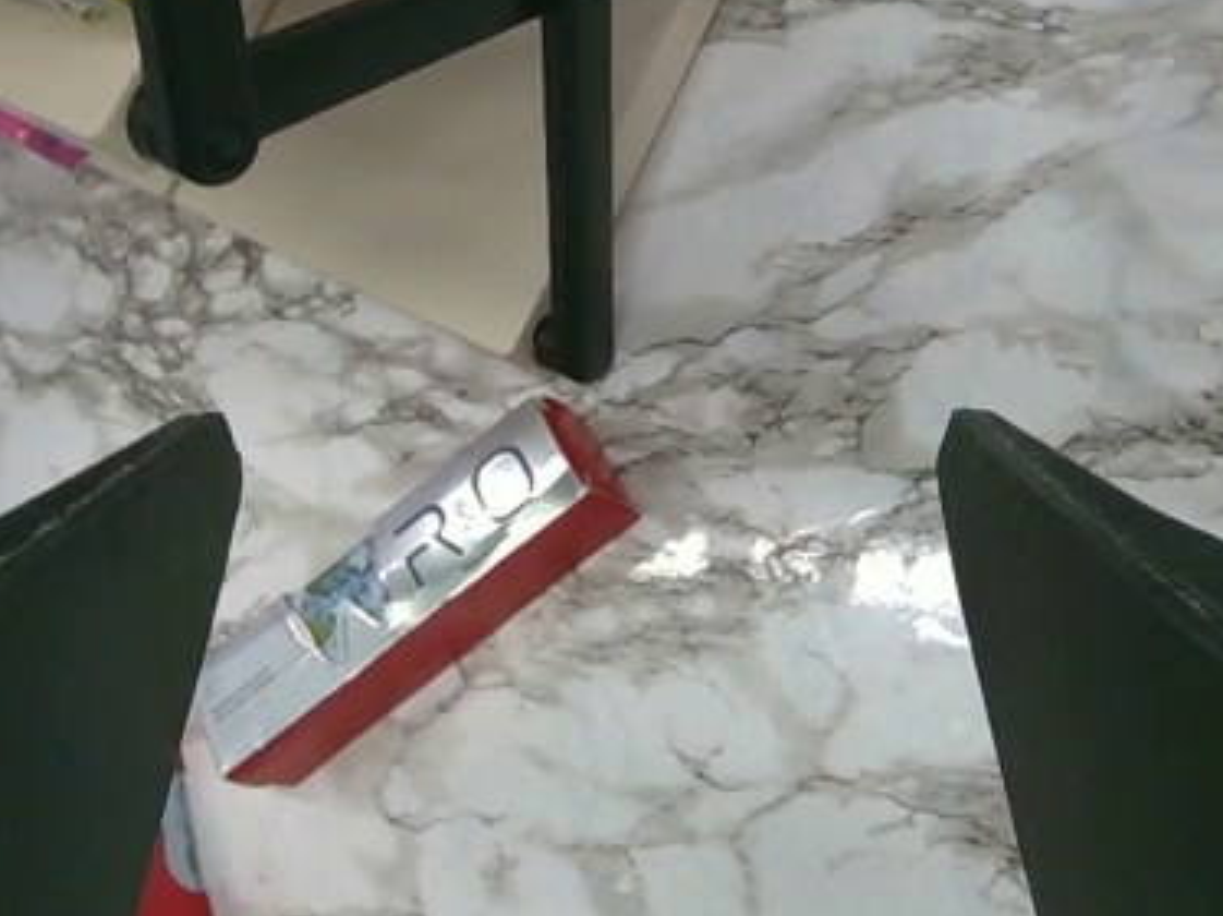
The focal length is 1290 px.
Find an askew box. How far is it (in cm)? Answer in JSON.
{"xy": [528, 505], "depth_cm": 46.1}
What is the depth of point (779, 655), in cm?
44.5
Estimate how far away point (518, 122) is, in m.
0.544
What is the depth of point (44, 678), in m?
0.101
